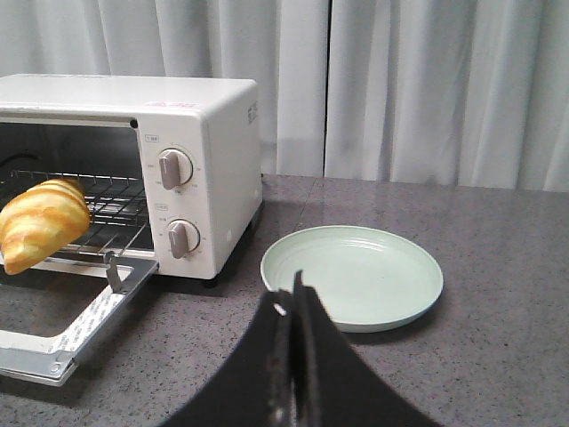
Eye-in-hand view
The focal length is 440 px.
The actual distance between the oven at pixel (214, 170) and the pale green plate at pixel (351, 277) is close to 20.3 cm.
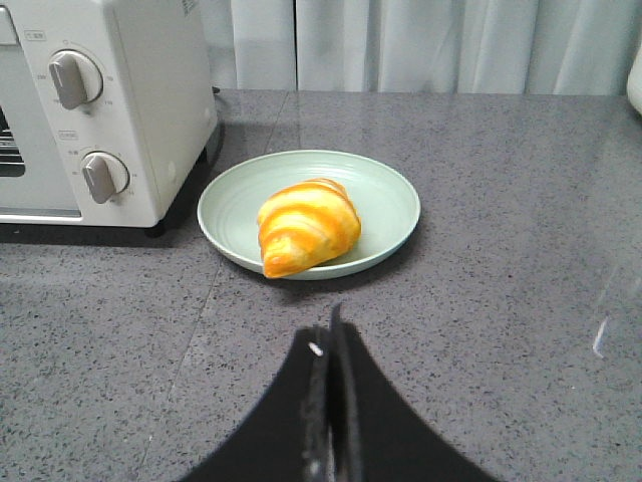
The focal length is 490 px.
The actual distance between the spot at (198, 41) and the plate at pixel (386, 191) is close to 23.5 cm.
